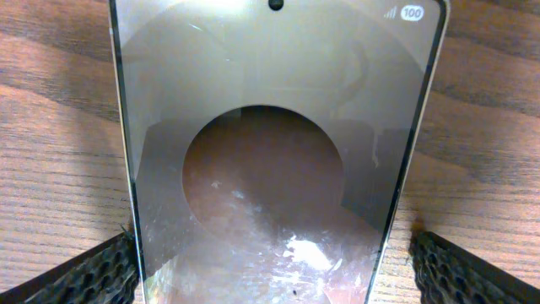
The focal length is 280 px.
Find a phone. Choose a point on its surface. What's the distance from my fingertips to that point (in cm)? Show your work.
Where the fingertips would meet: at (269, 249), depth ≈ 9.5 cm
Phone: at (274, 87), depth ≈ 7.2 cm
Forward = object depth - fingertip depth = 7.2 - 9.5 = -2.3 cm
Right of the fingertips ≈ 0.2 cm
Down from the fingertips ≈ -5.1 cm
Total distance = √(forward² + right² + down²) = √((-2.3)² + 0.2² + (-5.1)²) = 5.6 cm
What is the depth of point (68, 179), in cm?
8.6
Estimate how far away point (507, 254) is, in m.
0.10
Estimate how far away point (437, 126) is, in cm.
8.1
